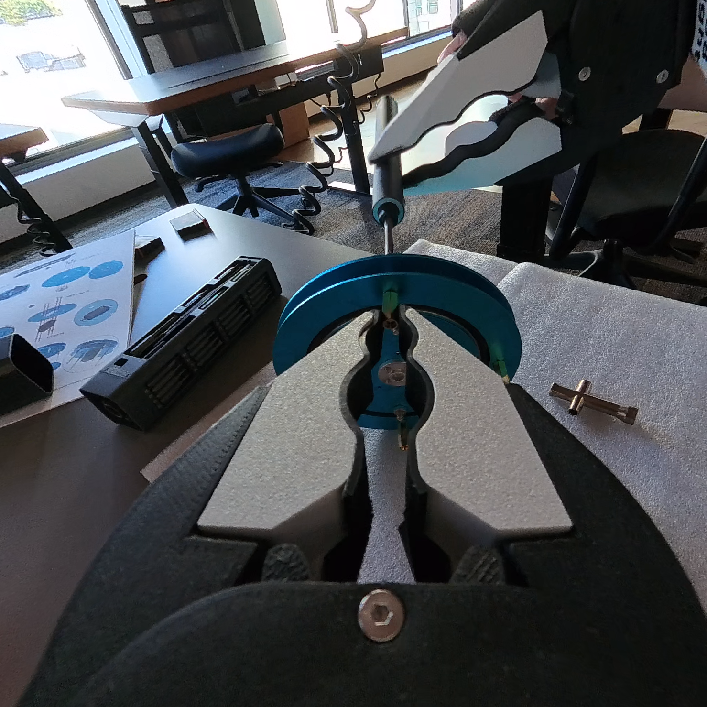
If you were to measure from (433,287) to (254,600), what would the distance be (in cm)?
12.1

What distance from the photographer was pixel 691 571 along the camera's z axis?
150 mm

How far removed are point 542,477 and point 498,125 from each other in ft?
0.70

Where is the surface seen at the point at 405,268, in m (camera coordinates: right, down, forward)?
(0.022, -0.035, 0.153)

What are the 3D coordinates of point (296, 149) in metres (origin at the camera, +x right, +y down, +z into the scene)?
(-0.448, -1.709, 3.242)

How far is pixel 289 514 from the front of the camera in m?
0.07

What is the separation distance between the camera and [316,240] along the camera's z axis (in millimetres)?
450

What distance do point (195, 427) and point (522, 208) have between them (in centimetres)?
62.5

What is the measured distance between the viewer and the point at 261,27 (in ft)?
10.39

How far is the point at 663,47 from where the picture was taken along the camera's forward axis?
16.7cm

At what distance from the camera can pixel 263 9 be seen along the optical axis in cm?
310.1

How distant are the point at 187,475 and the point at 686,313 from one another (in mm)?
321

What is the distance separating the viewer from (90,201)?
284.0cm

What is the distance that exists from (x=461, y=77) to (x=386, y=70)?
4903 millimetres

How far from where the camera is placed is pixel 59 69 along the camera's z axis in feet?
8.92

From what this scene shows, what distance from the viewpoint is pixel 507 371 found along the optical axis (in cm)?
18.3

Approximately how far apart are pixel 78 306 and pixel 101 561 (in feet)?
1.45

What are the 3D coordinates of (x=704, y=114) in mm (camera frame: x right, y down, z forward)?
(2154, -1470, 2100)
